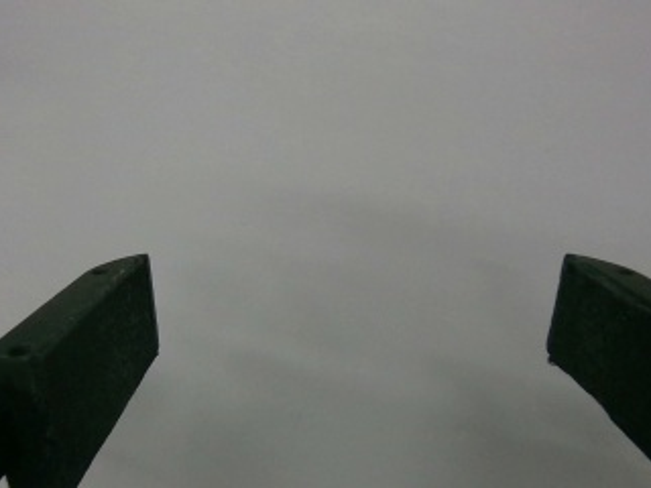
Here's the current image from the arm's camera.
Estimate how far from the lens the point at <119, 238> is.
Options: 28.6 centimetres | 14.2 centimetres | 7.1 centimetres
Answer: 14.2 centimetres
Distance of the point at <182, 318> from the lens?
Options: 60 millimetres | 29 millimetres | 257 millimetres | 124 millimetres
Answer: 124 millimetres
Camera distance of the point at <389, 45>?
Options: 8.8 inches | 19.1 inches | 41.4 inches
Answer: 8.8 inches
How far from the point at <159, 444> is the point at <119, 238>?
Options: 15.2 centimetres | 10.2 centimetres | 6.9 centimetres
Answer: 6.9 centimetres
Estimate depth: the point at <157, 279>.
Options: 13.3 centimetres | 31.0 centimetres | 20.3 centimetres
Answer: 13.3 centimetres
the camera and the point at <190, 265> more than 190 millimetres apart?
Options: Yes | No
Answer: No
